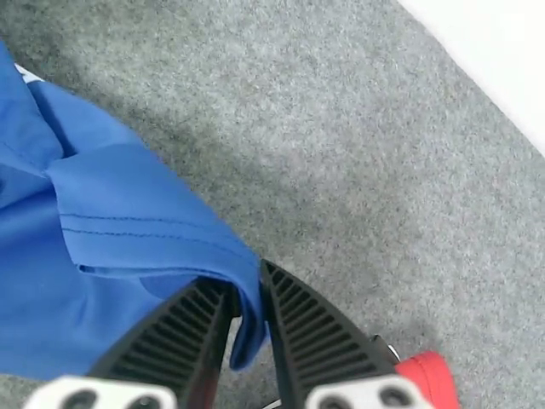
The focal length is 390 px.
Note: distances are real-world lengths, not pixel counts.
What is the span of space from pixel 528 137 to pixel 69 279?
1.346 feet

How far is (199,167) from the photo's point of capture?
27.2 centimetres

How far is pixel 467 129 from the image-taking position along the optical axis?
14.12 inches

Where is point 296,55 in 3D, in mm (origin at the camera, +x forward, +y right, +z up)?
(299, 21, 112)

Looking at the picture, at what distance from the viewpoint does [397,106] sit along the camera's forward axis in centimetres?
33.1

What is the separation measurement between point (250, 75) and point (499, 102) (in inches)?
9.39

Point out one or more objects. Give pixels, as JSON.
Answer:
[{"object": "blue shirt", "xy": [94, 280]}]

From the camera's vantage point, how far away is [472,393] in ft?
1.177

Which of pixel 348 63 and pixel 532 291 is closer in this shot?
pixel 348 63

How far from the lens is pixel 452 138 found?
35.3 centimetres

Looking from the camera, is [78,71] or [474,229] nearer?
[78,71]

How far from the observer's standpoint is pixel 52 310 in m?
0.204

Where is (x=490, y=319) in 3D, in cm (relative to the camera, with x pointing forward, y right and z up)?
(36.7, 20.9, -11.3)

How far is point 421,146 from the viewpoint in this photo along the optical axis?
0.340m

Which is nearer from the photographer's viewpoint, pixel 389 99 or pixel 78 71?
pixel 78 71

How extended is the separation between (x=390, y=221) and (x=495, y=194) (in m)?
0.123

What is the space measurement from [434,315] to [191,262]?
29.7 cm

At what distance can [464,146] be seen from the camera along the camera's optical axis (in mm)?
357
